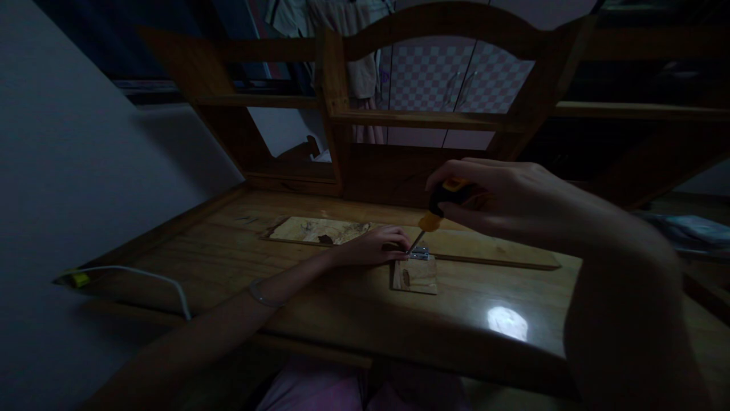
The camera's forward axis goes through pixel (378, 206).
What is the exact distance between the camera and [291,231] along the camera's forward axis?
0.376 meters

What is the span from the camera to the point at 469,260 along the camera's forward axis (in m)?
0.317

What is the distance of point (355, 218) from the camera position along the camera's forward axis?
43.7 cm

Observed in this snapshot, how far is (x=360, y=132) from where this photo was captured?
1025mm

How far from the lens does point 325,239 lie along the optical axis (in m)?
0.357

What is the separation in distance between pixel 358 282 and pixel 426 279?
0.364 ft

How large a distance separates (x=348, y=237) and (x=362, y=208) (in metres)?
0.140

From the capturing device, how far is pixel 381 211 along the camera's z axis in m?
0.468

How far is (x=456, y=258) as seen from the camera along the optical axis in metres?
0.317

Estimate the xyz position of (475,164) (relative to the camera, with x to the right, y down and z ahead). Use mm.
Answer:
(74, -42, 135)

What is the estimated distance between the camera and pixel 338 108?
0.359 m

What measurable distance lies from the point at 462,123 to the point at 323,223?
37.2 cm

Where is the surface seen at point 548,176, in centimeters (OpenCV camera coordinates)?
(11.5, -2.7, 12.0)

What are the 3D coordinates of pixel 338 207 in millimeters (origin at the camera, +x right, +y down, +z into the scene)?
(-109, 5, 478)

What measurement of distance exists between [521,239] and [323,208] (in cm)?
43.4

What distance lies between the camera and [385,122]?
0.334 meters
